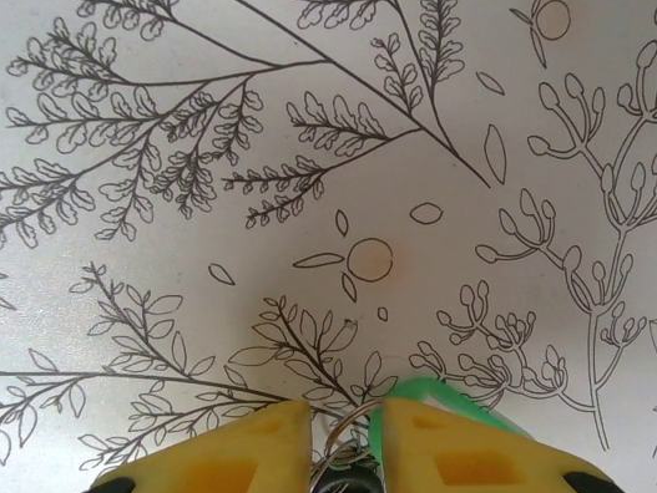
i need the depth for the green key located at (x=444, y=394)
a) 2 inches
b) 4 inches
b)
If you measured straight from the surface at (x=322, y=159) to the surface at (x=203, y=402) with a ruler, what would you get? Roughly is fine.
2 inches
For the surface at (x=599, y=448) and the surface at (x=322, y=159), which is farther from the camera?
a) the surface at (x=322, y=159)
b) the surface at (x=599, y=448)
b)
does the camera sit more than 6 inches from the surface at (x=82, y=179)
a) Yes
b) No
b)
